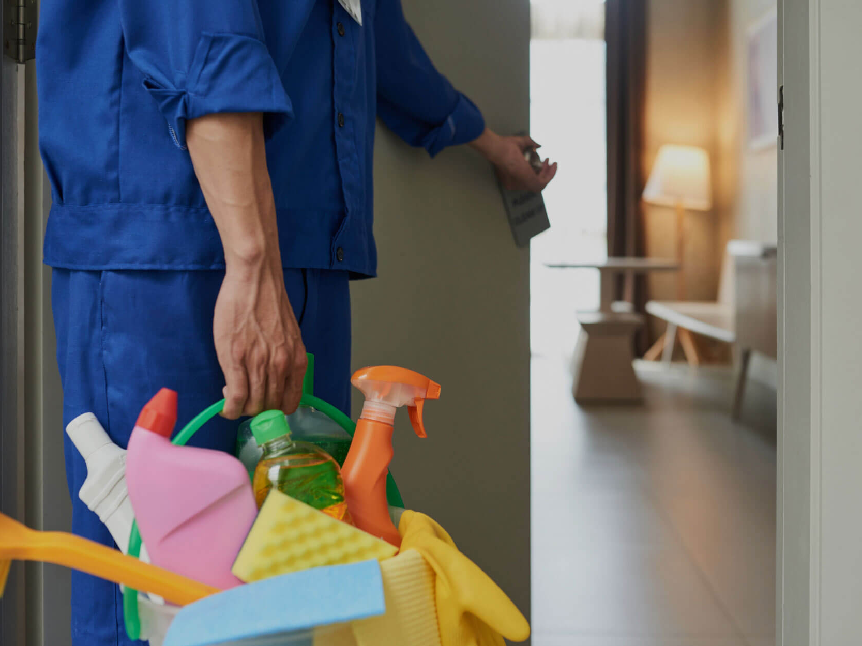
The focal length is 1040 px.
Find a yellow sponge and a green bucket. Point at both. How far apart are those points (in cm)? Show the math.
Yellow sponge: at (301, 541), depth ≈ 80.2 cm
Green bucket: at (186, 434), depth ≈ 89.1 cm
Difference in the image plane ≈ 13.4 cm
Depth difference = 89.1 − 80.2 = 8.9 cm
Total distance = √(difference in the image plane² + depth difference²) = √(13.4² + 8.9²) = 16.1 cm
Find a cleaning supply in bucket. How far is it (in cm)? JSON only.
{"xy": [186, 498], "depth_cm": 81.5}
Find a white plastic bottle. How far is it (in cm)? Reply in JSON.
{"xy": [104, 477], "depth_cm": 92.9}
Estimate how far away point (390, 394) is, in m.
0.971
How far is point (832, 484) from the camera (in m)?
1.296
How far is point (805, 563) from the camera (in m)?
1.316
